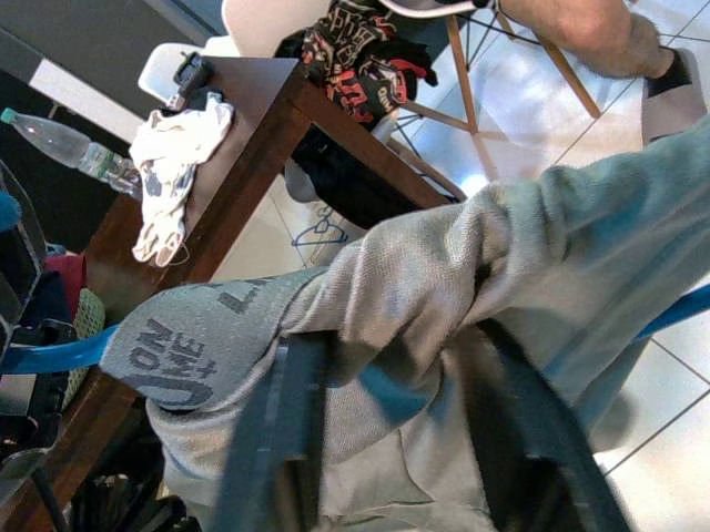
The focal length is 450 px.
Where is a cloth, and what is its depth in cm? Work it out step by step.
Pixel: (171, 144)
Opposite edges: (133, 252), (191, 109)
Span in pixels = sqrt((191 - 133)^2 + (252 - 109)^2) = 154 px
Real span ≈ 27.8 cm
Distance from the camera = focal length * real span / span in pixels = 450 * 27.8 / 154 = 81.2 cm
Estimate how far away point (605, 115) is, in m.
0.965
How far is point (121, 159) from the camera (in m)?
1.052
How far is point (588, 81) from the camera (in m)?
1.029
